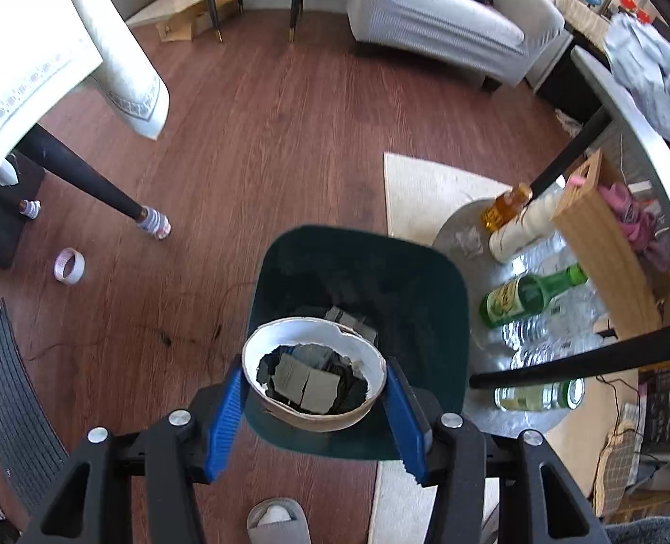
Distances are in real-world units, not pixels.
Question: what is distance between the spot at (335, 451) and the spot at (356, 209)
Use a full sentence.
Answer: The straight-line distance between the spot at (335, 451) and the spot at (356, 209) is 20.3 inches.

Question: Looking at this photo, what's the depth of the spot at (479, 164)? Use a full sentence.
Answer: The camera's distance to the spot at (479, 164) comes out to 30.4 inches.

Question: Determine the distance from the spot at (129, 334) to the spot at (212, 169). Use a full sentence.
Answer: The spot at (129, 334) and the spot at (212, 169) sit about 16.8 inches from each other.

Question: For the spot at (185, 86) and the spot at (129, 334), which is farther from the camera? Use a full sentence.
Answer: Seen from the camera, of the spot at (185, 86) and the spot at (129, 334) the further one is the spot at (185, 86).

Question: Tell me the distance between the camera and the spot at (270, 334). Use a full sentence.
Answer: The spot at (270, 334) has a depth from the camera of 4.9 inches.

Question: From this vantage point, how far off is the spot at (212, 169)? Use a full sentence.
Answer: Measured from the camera, the spot at (212, 169) is 25.2 inches away.

